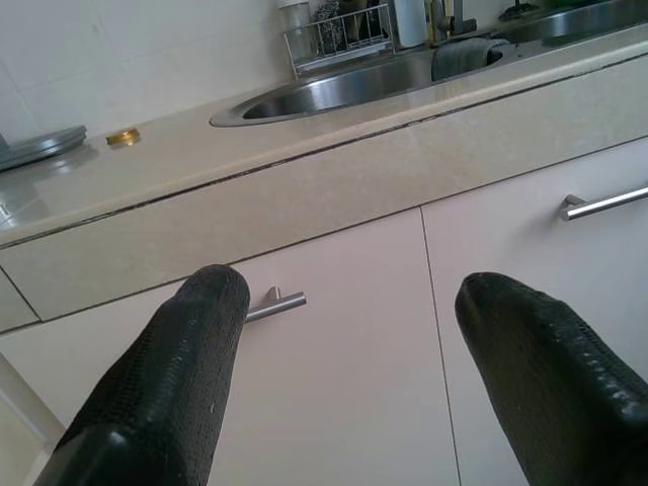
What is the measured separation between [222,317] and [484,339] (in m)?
0.056

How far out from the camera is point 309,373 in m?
0.437

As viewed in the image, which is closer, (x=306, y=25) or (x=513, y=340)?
(x=513, y=340)

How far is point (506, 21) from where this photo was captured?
81.1 cm

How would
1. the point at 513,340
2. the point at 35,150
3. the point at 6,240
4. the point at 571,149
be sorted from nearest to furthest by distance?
the point at 513,340 < the point at 6,240 < the point at 571,149 < the point at 35,150

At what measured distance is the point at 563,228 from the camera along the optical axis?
1.333 feet

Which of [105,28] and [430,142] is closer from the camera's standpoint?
[430,142]

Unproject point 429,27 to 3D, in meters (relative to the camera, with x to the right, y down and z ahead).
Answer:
(0.193, -0.407, 0.768)

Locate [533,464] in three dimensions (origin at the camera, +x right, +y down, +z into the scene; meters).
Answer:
(0.036, 0.039, 0.072)

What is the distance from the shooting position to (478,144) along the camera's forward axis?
34.4 centimetres

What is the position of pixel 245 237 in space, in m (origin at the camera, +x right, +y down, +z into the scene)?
(-0.069, -0.005, 0.349)

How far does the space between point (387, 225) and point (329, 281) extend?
0.076 metres

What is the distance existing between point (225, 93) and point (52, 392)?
619 mm

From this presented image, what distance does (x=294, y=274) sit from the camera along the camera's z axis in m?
0.377

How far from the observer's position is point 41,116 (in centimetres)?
77.7

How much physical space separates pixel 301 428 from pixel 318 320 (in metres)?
0.155

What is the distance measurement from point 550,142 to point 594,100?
4.7 centimetres

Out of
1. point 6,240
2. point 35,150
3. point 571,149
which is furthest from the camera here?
point 35,150

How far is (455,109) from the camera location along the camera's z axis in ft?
1.083

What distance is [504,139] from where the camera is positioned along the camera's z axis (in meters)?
0.346

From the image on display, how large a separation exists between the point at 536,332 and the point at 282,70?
2.760 ft

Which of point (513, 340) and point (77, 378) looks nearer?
point (513, 340)

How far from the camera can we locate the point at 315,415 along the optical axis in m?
0.468
